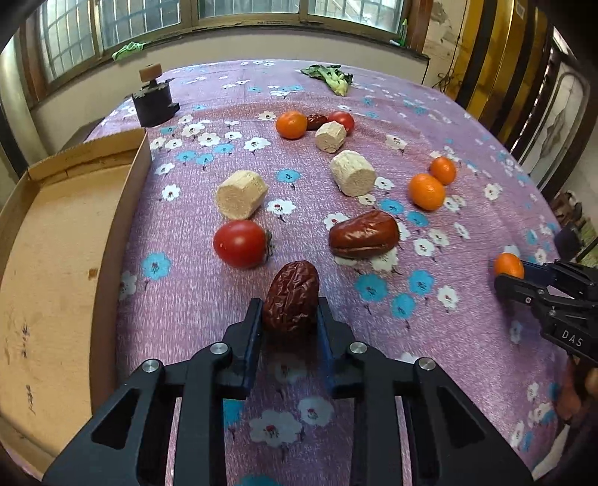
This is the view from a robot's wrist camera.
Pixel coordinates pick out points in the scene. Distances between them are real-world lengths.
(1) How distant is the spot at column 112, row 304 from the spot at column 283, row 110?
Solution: 10.9 in
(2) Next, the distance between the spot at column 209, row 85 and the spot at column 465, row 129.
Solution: 21.7 in
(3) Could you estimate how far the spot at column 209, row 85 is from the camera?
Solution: 13.7 in
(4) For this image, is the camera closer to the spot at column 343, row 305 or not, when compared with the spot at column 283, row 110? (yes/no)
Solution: yes
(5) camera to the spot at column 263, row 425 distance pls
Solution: 3.6 in
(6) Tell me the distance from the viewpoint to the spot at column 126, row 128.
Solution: 9.8 in
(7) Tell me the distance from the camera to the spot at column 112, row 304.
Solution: 4.2 in
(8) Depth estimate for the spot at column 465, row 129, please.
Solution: 13.9 in
